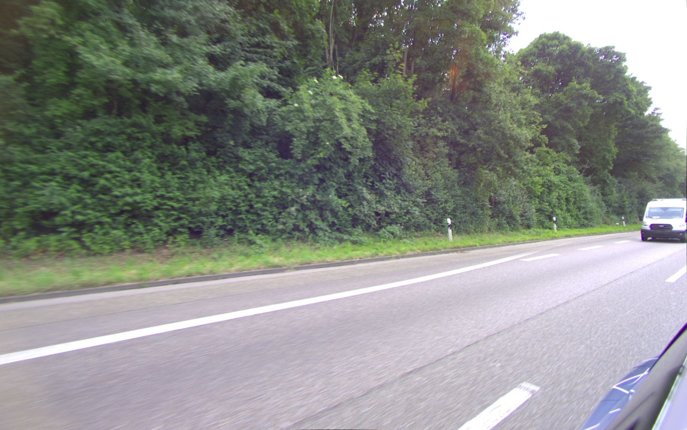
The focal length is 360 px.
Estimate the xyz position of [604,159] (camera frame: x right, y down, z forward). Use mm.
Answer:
(29996, -5597, 40082)

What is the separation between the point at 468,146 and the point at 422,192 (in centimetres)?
476

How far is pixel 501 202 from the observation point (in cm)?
2337

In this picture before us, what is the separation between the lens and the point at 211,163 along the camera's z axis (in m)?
11.4

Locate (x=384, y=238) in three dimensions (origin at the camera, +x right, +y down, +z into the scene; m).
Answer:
(1.82, 1.07, 14.13)

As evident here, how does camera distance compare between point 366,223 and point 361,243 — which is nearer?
point 361,243

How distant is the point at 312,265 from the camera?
9712mm

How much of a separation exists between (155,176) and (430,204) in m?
12.8

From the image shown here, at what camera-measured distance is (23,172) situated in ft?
27.2

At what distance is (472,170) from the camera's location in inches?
835

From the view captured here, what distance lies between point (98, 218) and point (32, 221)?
138 cm

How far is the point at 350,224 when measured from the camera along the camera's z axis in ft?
48.5

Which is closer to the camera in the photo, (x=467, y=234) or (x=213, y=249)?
(x=213, y=249)

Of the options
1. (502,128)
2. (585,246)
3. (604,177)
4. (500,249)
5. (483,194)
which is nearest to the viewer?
(500,249)

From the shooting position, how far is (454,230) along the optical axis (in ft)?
62.2

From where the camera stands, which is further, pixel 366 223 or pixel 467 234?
pixel 467 234

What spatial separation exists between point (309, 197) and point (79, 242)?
270 inches

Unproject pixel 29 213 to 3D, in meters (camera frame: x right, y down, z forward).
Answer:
(-7.41, 0.05, 8.51)

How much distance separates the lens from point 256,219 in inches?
459

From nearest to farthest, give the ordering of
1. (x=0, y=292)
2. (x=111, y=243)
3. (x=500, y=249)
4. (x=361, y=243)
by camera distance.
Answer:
(x=0, y=292) < (x=111, y=243) < (x=361, y=243) < (x=500, y=249)

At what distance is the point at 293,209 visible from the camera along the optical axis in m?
12.3

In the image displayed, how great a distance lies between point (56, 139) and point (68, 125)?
617mm

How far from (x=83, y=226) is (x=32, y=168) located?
168 cm
